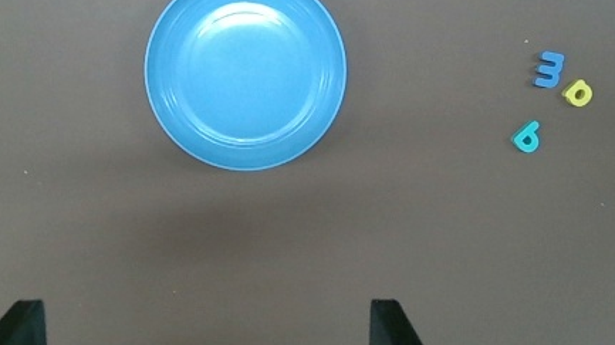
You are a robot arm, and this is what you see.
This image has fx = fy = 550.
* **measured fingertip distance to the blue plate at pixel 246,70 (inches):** 16.0
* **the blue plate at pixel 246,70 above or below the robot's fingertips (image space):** above
